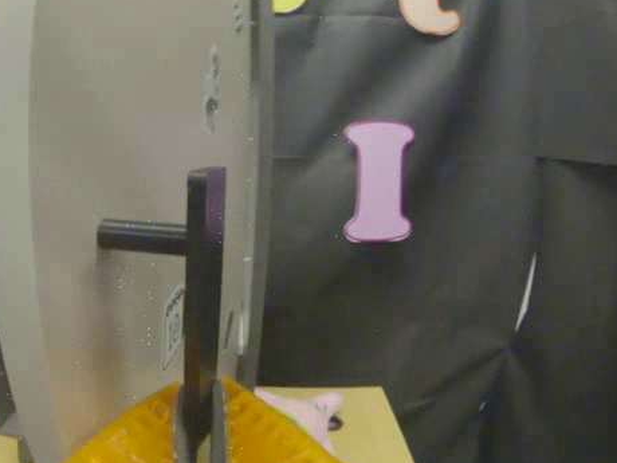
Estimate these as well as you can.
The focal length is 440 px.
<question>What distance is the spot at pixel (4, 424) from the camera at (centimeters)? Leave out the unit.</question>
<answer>48.6</answer>
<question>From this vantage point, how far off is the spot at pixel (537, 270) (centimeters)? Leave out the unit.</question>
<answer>104.6</answer>
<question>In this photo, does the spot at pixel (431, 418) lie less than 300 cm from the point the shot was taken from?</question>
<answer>yes</answer>
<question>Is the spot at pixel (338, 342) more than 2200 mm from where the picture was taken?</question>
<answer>no</answer>
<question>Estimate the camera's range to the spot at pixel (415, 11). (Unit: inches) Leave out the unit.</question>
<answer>36.7</answer>
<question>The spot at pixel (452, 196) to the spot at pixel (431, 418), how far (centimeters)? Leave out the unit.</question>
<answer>72.9</answer>
